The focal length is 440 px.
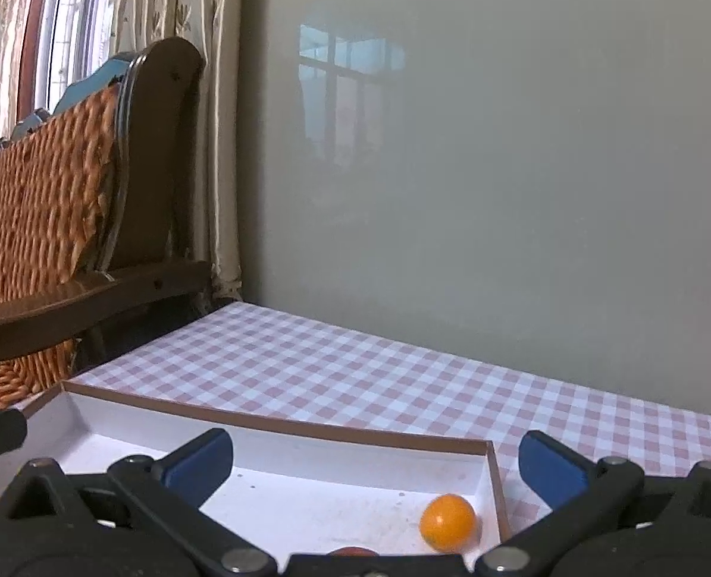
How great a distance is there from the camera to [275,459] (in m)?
0.276

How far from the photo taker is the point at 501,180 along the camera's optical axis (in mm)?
452

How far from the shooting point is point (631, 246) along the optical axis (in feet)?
1.271

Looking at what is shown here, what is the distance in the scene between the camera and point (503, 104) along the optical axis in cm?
43.1

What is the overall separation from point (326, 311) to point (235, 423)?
13.87 inches

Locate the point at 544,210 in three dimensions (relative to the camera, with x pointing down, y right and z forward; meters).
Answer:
(-0.085, 0.196, 0.433)

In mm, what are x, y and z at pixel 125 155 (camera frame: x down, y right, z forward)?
(-186, -312, 528)

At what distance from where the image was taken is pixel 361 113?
20.72 inches

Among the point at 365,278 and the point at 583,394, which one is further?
the point at 365,278

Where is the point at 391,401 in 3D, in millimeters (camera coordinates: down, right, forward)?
(100, 31, 387)

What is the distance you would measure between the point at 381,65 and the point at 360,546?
504 mm

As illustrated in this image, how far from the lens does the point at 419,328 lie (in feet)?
1.795

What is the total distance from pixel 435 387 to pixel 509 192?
22.1 cm

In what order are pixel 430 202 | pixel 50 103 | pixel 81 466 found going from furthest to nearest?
pixel 50 103, pixel 430 202, pixel 81 466

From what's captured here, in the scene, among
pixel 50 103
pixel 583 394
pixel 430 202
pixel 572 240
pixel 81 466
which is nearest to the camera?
pixel 81 466

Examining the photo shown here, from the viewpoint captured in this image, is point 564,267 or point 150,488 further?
point 564,267

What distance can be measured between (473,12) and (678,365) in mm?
448

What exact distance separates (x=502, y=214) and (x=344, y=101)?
24.6cm

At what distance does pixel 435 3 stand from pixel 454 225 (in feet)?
0.894

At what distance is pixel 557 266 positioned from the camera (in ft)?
1.436

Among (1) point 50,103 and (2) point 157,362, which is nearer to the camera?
(2) point 157,362

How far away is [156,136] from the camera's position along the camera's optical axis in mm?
555

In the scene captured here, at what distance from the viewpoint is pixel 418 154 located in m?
0.499
